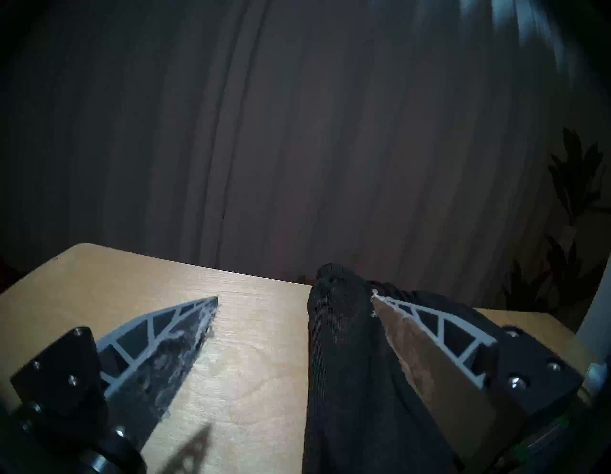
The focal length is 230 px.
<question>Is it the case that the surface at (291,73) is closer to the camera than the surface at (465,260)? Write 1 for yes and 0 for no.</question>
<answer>1</answer>
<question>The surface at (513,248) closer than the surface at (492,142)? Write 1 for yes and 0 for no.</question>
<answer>0</answer>
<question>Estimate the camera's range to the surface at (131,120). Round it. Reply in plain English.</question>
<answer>Relative to the camera, the surface at (131,120) sits at a depth of 83 cm.</answer>
